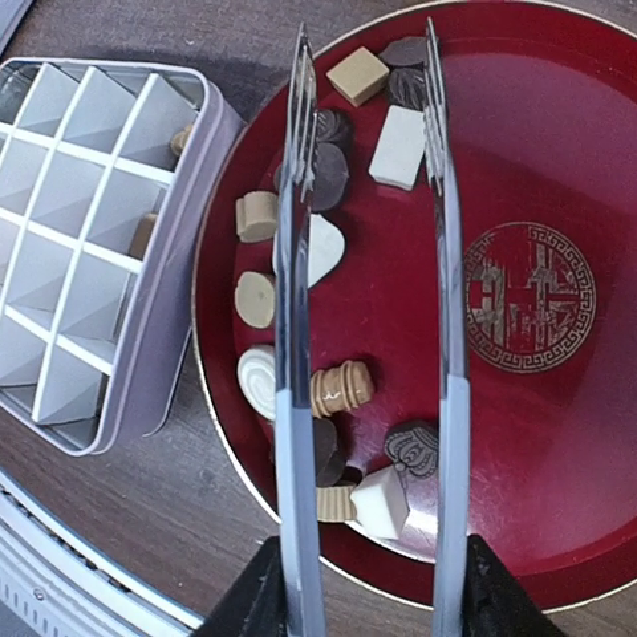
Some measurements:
Input: Find the left/right offset of the white divided box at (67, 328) relative to the tips of the gripper.
Output: Left by 0.144 m.
Input: Give the distance from the end effector fingertips to the red plate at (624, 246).
Output: 0.182 m.
Input: Estimate depth: the white block at (401, 146).
Output: 0.192 m.
Input: You're looking through the wrist camera. How would you move to aim straight at the white block at (401, 146)?
Output: Right by 0.013 m and up by 0.079 m.
Input: how far in front of the tool tip is the chocolate at (412, 441), along the approach
Output: 0.088 m.
Input: My fingers vs the chocolate at (412, 441): how far apart, left to right?
Output: Right by 0.017 m.
Input: Quick one: depth of the white divided box?
Output: 0.180 m.
